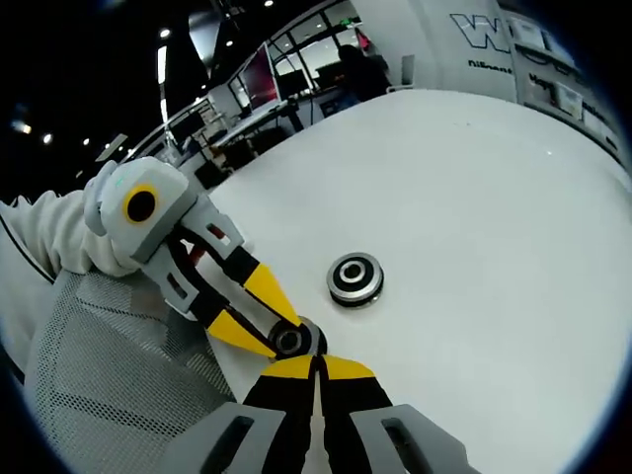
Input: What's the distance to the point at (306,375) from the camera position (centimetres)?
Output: 7.9
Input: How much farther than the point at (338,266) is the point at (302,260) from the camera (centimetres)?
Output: 4.5
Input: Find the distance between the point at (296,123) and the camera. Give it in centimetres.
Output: 69.3
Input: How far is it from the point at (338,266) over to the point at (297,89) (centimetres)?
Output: 258.3
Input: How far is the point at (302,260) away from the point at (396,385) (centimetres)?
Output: 14.5
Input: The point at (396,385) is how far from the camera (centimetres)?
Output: 10.6
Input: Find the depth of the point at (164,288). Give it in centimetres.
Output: 12.9
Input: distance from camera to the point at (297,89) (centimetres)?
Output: 188.9
